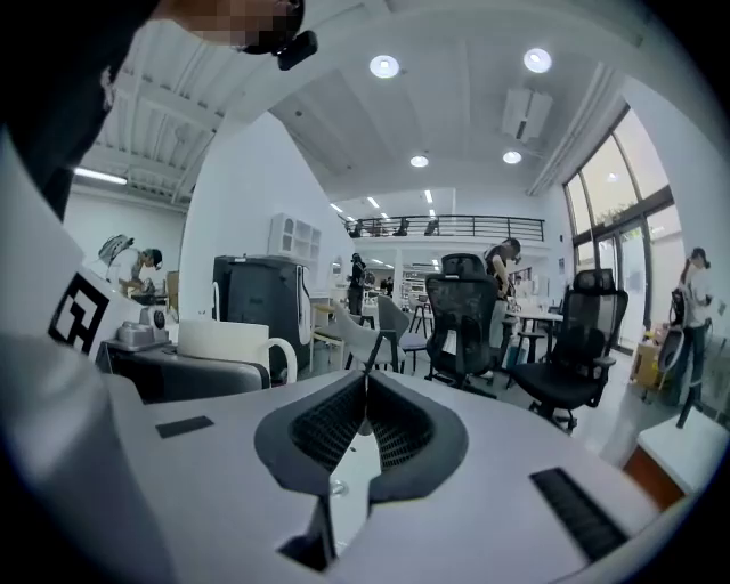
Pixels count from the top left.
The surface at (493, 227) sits 4.64 meters from the camera.
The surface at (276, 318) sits 1.26 meters from the camera.
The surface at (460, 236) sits 5.09 meters from the camera.
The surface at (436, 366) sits 1.13 meters from the camera.
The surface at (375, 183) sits 6.07 meters from the camera.
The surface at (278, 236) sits 2.48 meters from the camera.
